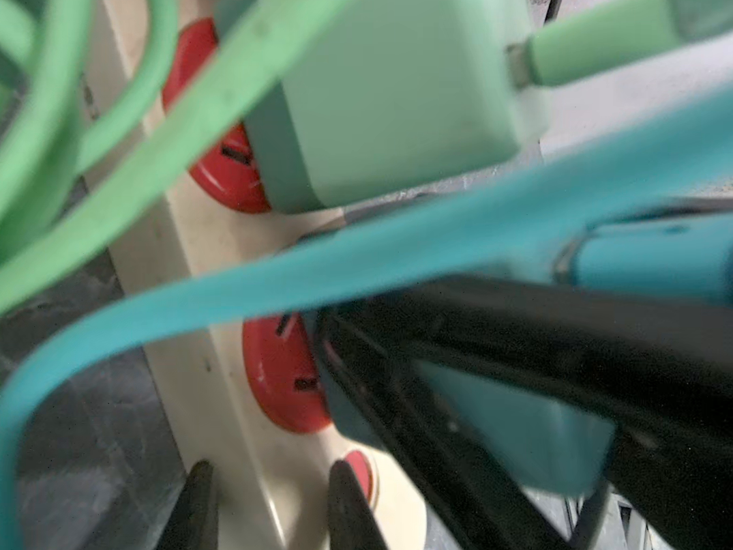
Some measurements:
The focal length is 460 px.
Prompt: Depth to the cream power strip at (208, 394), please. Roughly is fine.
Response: roughly 8 cm

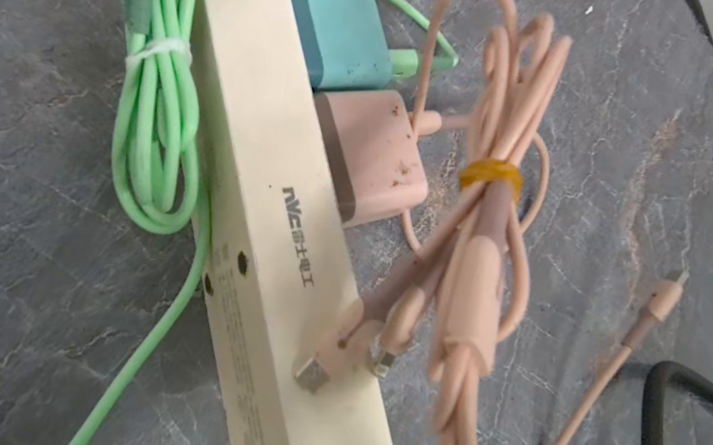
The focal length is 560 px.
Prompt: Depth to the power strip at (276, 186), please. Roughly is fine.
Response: roughly 14 cm

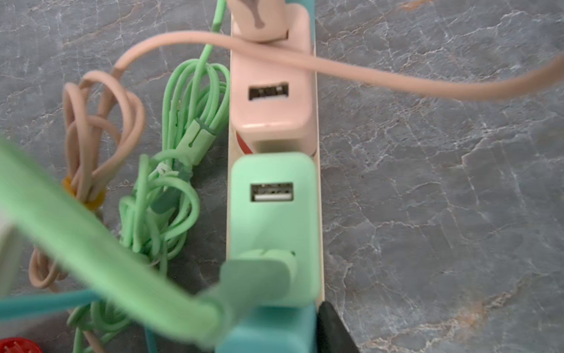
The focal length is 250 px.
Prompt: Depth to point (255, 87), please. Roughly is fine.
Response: roughly 8 cm

